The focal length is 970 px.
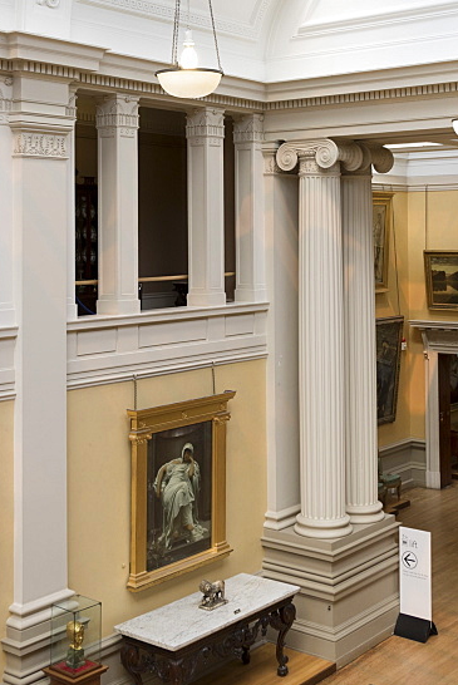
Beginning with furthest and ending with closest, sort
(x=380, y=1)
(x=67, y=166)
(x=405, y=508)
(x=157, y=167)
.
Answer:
(x=405, y=508)
(x=157, y=167)
(x=380, y=1)
(x=67, y=166)

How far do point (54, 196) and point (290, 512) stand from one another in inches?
200

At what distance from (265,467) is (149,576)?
2281 millimetres

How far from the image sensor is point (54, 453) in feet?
28.6

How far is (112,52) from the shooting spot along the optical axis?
8.81m

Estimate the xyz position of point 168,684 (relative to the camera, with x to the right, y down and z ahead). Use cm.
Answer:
(-58, 329, 970)

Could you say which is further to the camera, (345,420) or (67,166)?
(345,420)

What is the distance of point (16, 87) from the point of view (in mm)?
8102

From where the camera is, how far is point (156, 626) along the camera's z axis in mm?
9387

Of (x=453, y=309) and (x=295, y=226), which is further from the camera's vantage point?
(x=453, y=309)

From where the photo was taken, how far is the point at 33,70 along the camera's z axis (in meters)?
8.10

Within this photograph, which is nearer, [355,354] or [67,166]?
[67,166]

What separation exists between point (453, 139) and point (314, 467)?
4.25 metres

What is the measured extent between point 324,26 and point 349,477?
5241 mm

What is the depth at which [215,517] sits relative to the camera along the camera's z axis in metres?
10.7

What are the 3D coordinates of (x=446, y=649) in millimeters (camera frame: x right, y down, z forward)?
(2455, 3451, 11289)

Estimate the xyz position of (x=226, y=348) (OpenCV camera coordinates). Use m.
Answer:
(-0.03, 0.06, 10.84)

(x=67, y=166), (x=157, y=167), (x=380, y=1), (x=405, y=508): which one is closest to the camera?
(x=67, y=166)

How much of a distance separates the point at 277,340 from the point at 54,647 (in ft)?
14.4

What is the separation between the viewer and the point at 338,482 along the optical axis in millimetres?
11257

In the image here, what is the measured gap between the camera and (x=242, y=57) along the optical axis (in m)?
10.7

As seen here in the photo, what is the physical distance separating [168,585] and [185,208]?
6.35 metres

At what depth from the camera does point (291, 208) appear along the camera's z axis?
1158 cm
